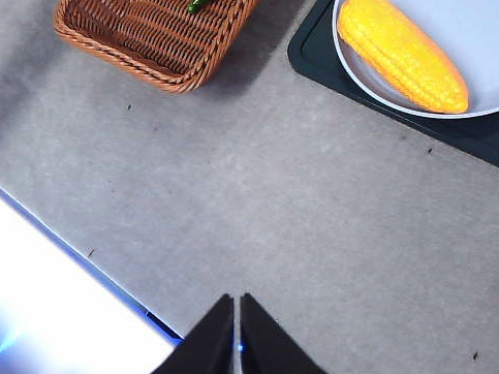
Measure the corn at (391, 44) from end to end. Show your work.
Actual span ≈ 13.4 cm
Opposite edges: (345, 1), (464, 111)
Span in pixels = √((464 - 345)² + (111 - 1)²) = 162 px
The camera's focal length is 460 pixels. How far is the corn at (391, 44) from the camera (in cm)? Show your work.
Depth = focal length × actual span / span in pixels = 460 × 13.4 / 162 = 38.0 cm
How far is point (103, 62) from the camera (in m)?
0.52
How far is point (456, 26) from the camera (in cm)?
40.8
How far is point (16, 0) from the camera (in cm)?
59.1
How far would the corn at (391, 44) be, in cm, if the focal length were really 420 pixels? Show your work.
Depth = focal length × actual span / span in pixels = 420 × 13.4 / 162 = 34.7 cm
